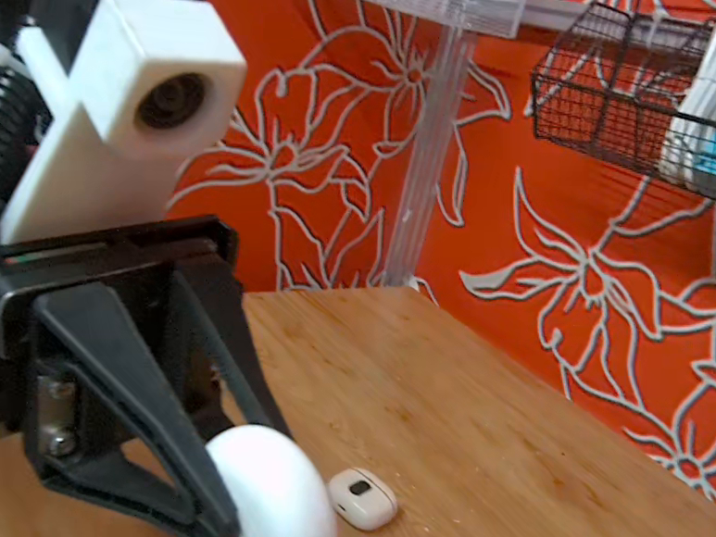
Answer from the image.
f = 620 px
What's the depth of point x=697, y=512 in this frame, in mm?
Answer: Around 589 millimetres.
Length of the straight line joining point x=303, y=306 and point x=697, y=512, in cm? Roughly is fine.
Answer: Around 50 centimetres.
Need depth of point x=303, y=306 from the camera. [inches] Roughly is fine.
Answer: Around 32 inches.
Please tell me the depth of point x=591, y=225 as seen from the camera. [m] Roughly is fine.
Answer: Around 0.77 metres.
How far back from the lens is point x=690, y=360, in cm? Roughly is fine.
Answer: Around 67 centimetres.
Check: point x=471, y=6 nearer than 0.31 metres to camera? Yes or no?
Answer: No.
